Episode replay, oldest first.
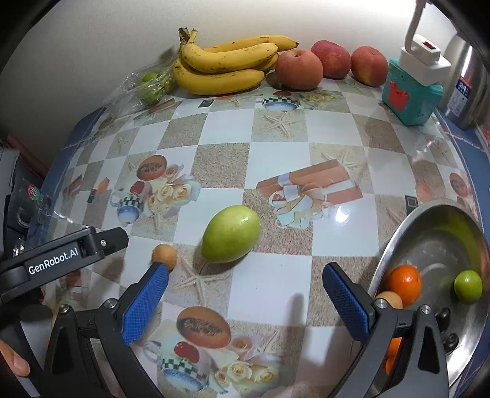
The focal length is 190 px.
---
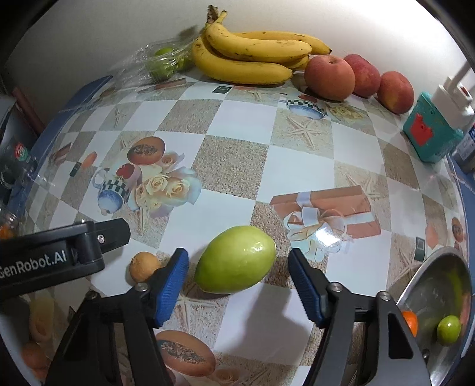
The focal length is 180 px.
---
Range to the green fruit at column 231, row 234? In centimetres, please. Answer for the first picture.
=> 13.5cm
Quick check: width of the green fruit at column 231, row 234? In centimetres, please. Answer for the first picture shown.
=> 3.9cm
